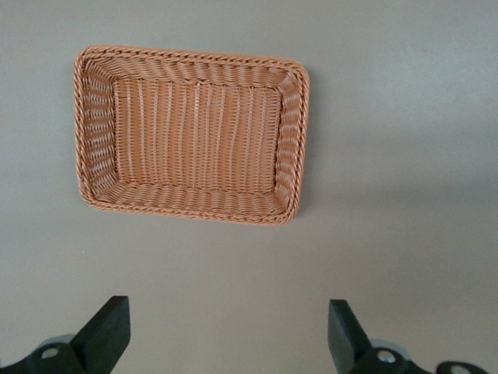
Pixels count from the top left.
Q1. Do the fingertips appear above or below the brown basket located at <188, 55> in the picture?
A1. below

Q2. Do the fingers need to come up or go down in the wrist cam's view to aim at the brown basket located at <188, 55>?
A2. up

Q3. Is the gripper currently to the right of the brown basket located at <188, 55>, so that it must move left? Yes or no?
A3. yes

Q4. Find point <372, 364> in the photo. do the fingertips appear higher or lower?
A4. higher

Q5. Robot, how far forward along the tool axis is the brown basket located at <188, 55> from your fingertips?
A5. 340 millimeters

